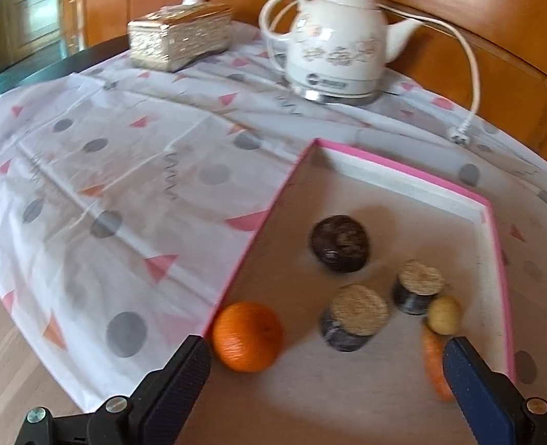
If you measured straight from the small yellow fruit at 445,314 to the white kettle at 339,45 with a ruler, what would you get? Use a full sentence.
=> The 3D distance between the small yellow fruit at 445,314 and the white kettle at 339,45 comes to 34.7 centimetres.
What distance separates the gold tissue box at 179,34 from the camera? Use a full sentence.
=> The estimated depth of the gold tissue box at 179,34 from the camera is 43.9 centimetres.
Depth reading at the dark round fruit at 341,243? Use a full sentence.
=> The dark round fruit at 341,243 appears at a camera distance of 20.9 centimetres.
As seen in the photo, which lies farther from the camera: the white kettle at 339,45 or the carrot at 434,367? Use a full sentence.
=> Checking the white kettle at 339,45 against the carrot at 434,367, the farther from the camera turns out to be the white kettle.
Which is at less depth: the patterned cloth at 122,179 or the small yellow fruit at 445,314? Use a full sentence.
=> Looking at the patterned cloth at 122,179 and the small yellow fruit at 445,314, what sits nearer the lens is the small yellow fruit.
